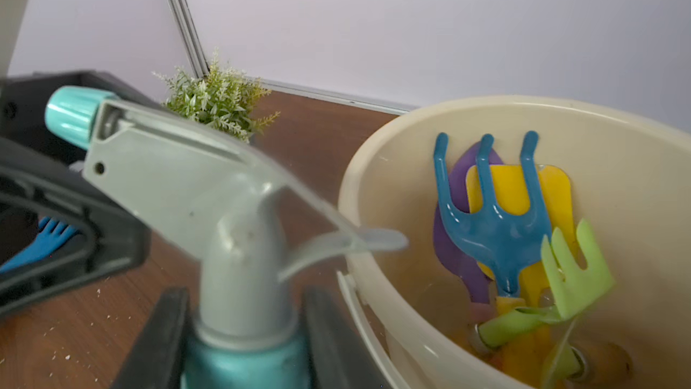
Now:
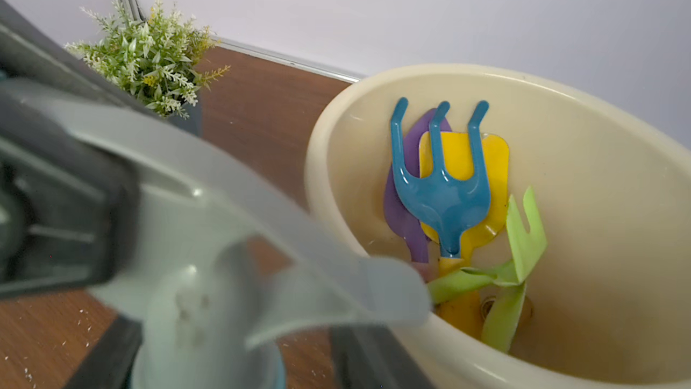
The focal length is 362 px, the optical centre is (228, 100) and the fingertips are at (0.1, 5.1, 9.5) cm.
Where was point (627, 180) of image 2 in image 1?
out of view
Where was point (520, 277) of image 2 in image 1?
[564, 312]
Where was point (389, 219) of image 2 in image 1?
[442, 258]
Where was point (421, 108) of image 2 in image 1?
[465, 142]
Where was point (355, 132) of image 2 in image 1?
[396, 169]
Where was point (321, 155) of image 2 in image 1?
[355, 185]
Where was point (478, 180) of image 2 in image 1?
[536, 214]
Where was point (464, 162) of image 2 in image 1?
[519, 195]
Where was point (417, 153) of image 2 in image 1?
[464, 187]
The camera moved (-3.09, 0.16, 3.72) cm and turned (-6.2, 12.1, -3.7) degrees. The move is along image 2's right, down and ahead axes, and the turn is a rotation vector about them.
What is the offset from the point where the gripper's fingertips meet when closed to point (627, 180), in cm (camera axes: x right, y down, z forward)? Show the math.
Match in image 1: out of view, so can't triangulate
Depth by eye ≈ 21.6 cm
Right of the camera ≈ 23.9 cm
Down from the camera ≈ 4.5 cm
From the fingertips = (right, down, depth) − fingertips = (23.9, 4.5, 21.6) − (0.1, 5.1, 9.5) = (23.8, -0.6, 12.1) cm
Between the fingers? no
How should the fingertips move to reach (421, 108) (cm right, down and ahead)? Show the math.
Match in image 1: (465, 142)
Lens distortion: small
Corrected for the turn = (465, 142) rotated by (6.2, -12.1, 3.7) degrees = (365, 111)
Disparity in x = 365 − 421 = -56 px
Pixels from centre = 365 − 228 = 137 px
Depth = (focal length × move right − pixels from centre × move ahead) / disparity = (362 × (-3.09) − 137 × 3.72) / (-56) = (-1118.58 − 509.64) / (-56) = -1628.22 / (-56) = 29.1 cm
Right of the camera = (x − centre x) × depth / focal length = (421 − 228) × 29.1 / 362 = 15.5 cm
Down from the camera = (y − centre y) × depth / focal length = (108 − 100) × 29.1 / 362 = 0.6 cm
From the fingertips = (right, down, depth) − fingertips = (15.5, 0.6, 29.1) − (0.1, 5.1, 9.5) = (15.4, -4.5, 19.6) cm
Between the fingers? no
